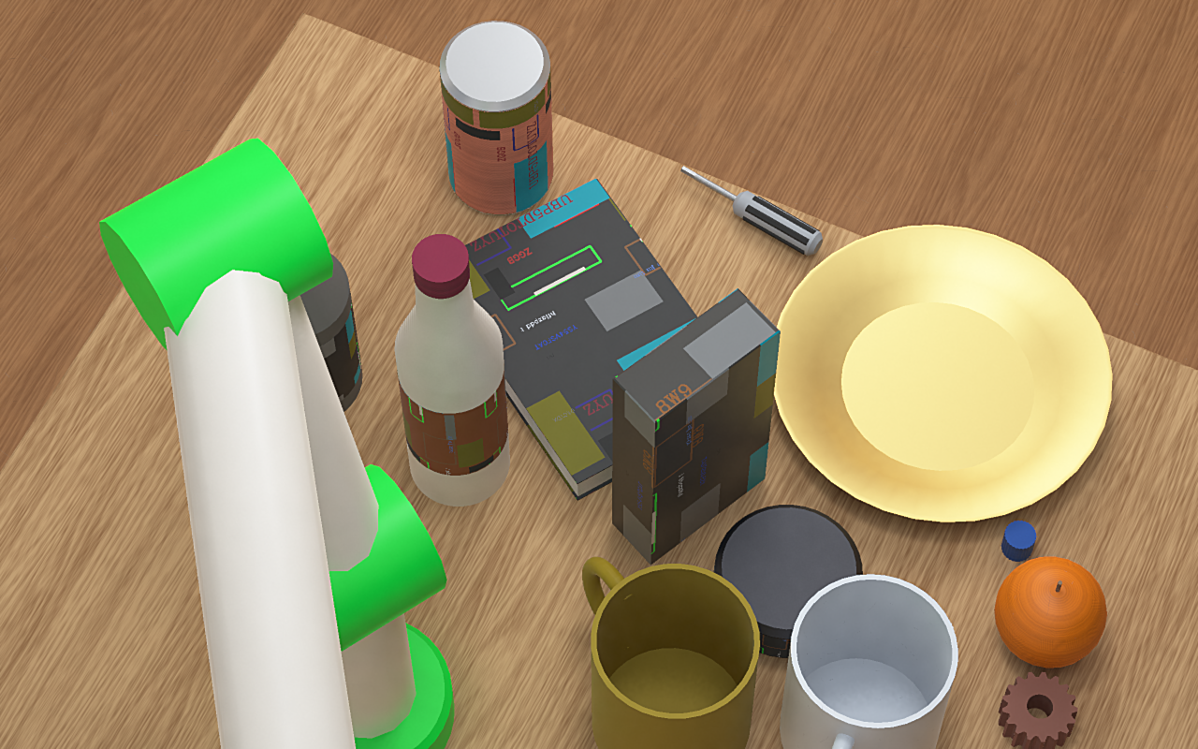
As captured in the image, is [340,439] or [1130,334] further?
[1130,334]

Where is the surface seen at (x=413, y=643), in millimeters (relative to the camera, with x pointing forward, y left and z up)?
(1605, 105, -151)

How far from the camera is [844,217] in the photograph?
251.7cm

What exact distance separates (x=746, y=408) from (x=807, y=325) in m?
0.152

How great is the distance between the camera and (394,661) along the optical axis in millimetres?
1513

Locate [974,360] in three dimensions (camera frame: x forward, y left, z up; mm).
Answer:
(1729, -228, 8)

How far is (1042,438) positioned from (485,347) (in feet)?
1.173

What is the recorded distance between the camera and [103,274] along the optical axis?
2.490 meters

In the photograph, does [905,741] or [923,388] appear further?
[923,388]

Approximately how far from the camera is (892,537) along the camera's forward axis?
167.6 centimetres

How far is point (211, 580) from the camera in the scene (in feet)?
4.046

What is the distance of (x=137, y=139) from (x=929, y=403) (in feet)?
3.504

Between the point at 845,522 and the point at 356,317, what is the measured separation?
32.6 centimetres

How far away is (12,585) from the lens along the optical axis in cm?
166.2

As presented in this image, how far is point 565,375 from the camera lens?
5.590 feet

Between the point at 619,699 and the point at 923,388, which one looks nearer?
the point at 619,699

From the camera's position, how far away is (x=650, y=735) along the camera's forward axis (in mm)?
1528
